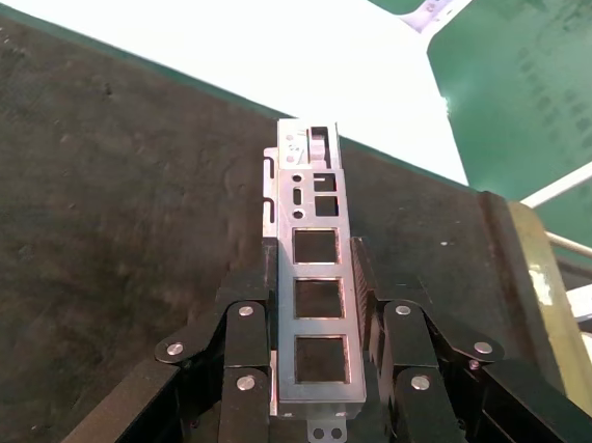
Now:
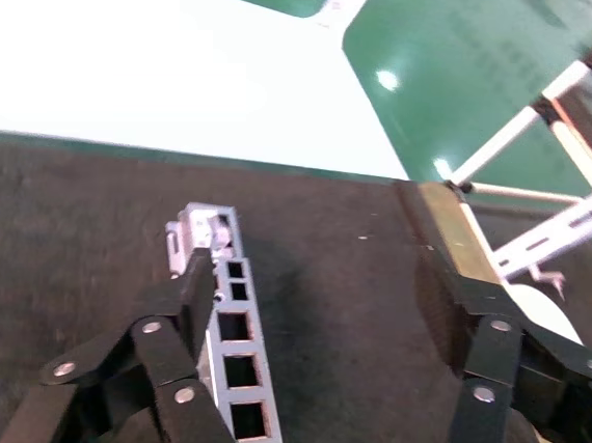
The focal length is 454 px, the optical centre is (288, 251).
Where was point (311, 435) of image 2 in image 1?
out of view
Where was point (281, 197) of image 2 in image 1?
[369, 180]
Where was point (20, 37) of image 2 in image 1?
out of view
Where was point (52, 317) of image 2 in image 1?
[118, 247]
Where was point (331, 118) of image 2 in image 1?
[407, 121]
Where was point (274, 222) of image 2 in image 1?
[358, 204]
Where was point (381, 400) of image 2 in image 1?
hidden
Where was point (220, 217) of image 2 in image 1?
moved
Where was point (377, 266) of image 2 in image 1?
[455, 275]
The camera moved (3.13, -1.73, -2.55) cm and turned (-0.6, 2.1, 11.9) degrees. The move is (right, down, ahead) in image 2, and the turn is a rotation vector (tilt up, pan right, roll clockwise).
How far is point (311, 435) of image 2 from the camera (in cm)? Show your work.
In image 1: out of view, so can't triangulate
Depth by eye ≈ 21.6 cm
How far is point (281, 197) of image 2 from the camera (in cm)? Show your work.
In image 1: (369, 180)
Lens distortion: small
With the camera's turn undone = (369, 180) rotated by (0.6, -2.1, -11.9) degrees = (335, 162)
Parallax in x = 335 − 281 = 54 px
Pixels from centre = 335 − 288 = 47 px
Depth = (focal length × move right − pixels from centre × move ahead) ÷ parallax = (454 × 3.13 − 47 × (-2.55)) ÷ 54 = (1421.02 − (-119.85)) ÷ 54 = 1540.87 ÷ 54 = 28.5 cm
